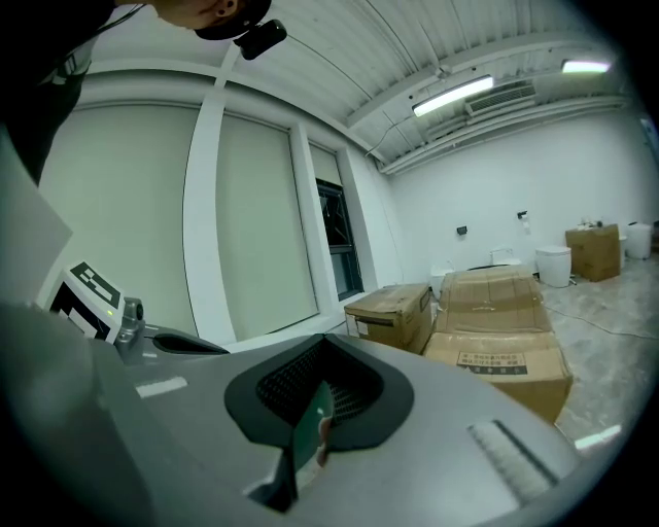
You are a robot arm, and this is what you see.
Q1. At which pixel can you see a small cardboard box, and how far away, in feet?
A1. x=393, y=310, 2.8 ft

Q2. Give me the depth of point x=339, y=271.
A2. approx. 6.2 ft

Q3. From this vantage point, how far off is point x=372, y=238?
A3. approx. 6.0 ft

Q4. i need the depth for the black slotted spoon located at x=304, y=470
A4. not in the image

